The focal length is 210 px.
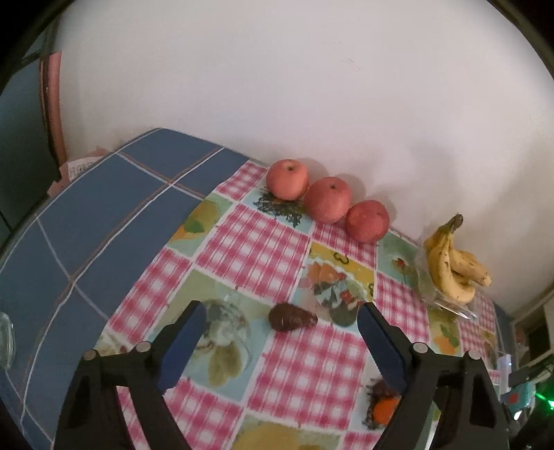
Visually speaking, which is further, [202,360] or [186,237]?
[186,237]

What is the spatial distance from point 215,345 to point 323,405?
0.14 meters

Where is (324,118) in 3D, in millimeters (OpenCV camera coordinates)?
(78, -222, 325)

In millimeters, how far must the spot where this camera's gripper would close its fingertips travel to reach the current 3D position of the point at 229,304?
117

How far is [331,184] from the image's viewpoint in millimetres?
321

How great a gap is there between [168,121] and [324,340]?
560 mm

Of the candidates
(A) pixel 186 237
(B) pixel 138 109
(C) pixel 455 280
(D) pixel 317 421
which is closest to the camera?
(D) pixel 317 421

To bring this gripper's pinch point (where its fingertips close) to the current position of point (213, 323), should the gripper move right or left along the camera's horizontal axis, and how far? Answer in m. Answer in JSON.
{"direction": "left", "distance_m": 0.071}

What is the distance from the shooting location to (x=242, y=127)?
15.06 inches

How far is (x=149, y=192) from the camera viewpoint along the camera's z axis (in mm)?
288

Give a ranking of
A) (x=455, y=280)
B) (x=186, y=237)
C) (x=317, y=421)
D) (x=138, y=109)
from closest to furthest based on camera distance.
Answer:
1. (x=317, y=421)
2. (x=186, y=237)
3. (x=455, y=280)
4. (x=138, y=109)

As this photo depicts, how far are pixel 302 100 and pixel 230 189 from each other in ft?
0.68

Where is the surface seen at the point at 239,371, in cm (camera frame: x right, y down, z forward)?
(-4.2, 13.1, 18.5)

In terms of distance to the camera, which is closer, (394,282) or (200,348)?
(200,348)

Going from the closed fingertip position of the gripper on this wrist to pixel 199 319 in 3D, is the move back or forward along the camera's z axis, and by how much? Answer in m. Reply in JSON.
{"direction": "back", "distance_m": 0.033}

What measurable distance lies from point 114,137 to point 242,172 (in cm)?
55.0

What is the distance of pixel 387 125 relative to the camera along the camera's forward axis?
0.29 metres

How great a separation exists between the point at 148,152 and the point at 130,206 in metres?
0.16

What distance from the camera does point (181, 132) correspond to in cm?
42.1

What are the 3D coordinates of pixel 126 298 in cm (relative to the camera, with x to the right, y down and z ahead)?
(-17.4, 6.3, 18.8)

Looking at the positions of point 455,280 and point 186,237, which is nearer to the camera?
point 186,237

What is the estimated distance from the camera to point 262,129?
373 mm

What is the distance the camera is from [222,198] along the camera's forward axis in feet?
1.03

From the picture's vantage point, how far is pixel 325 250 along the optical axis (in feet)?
1.03

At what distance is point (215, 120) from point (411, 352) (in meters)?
0.48

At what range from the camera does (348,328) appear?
0.802 feet

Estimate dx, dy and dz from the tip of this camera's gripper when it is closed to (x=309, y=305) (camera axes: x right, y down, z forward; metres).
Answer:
(0.035, 0.041, 0.120)
